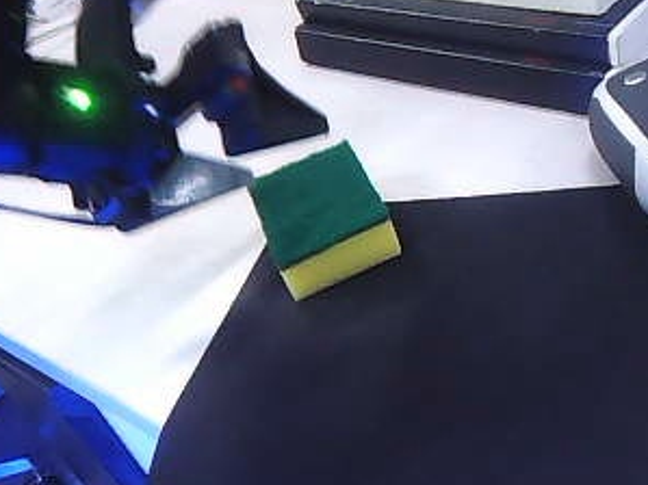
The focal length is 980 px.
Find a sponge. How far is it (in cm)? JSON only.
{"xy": [326, 219], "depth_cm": 55.7}
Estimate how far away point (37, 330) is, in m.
0.634
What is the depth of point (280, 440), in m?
0.492
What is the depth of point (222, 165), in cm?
57.4
